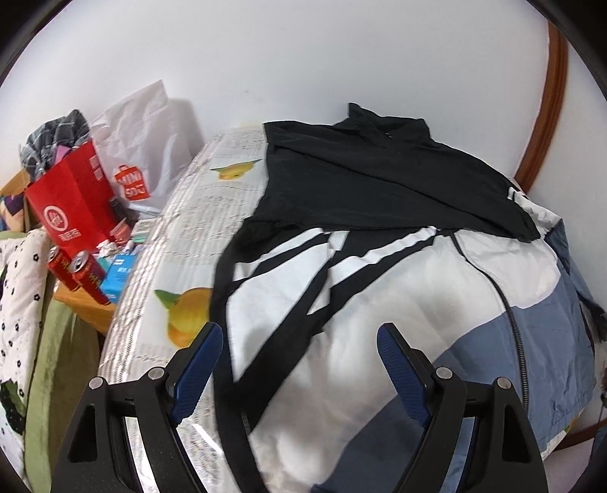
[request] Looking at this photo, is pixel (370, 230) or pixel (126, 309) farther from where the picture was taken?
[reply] Pixel (370, 230), by depth.
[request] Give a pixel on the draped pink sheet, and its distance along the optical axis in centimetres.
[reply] I can't spot any draped pink sheet.
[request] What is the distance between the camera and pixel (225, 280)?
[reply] I'd say 18.5 centimetres.
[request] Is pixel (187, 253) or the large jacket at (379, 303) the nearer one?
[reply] The nearer one is the large jacket at (379, 303).
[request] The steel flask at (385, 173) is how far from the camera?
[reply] I can't see the steel flask here.
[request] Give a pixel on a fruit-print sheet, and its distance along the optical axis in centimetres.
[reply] (178, 243), 24.6 centimetres
